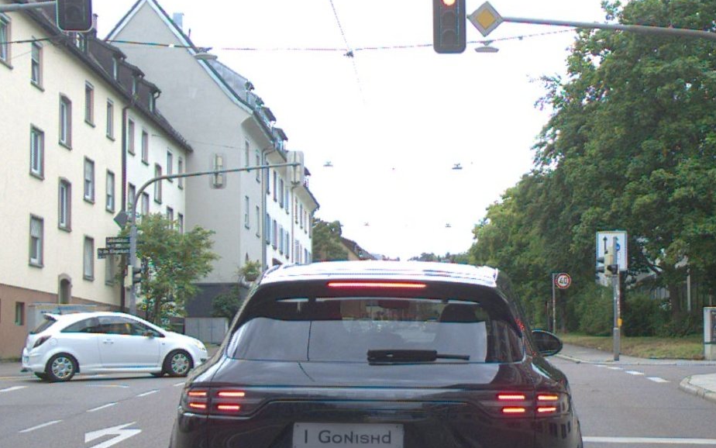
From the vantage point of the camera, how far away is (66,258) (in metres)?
46.8

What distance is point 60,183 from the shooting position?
46217mm

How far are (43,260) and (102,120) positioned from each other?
9.82 meters

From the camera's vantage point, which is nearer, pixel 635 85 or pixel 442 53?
pixel 442 53

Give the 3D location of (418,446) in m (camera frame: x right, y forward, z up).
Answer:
(0.26, 5.30, -0.90)

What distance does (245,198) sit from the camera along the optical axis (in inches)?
2771

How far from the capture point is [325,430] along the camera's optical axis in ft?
17.2

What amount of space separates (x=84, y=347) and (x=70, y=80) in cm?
2229

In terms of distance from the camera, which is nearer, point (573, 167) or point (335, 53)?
point (335, 53)

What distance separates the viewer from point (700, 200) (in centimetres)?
4018

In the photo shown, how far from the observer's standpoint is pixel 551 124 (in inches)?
2113

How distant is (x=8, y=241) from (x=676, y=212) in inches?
849

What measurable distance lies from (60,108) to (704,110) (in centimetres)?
2401

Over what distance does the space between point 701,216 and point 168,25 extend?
38291 mm

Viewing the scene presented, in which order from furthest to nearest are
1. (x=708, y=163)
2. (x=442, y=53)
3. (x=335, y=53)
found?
(x=708, y=163) → (x=335, y=53) → (x=442, y=53)

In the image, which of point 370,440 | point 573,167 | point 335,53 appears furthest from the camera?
point 573,167

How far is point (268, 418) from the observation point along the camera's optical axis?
17.4 feet

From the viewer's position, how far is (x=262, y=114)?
81.0m

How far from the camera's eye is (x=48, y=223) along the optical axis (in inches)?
1763

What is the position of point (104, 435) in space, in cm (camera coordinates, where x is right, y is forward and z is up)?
(-290, 1463, -232)

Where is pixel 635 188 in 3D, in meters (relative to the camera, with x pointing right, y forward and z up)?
(9.29, 41.41, 1.15)

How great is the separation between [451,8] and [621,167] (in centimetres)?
2510

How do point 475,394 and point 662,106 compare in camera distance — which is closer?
point 475,394
